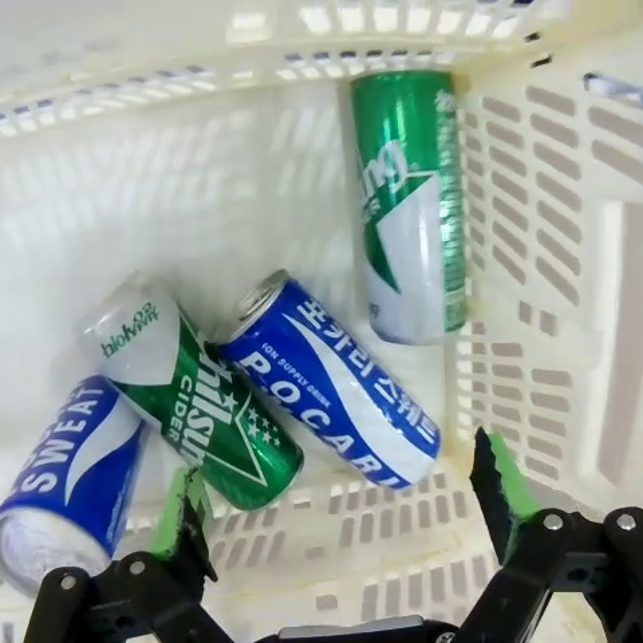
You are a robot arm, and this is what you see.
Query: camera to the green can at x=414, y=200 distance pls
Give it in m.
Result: That's 0.216 m.
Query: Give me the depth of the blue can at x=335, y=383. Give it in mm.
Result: The depth is 233 mm.
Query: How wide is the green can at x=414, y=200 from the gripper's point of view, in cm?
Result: The green can at x=414, y=200: about 4.9 cm.
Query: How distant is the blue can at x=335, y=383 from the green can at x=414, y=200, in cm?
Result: Just about 9.4 cm.
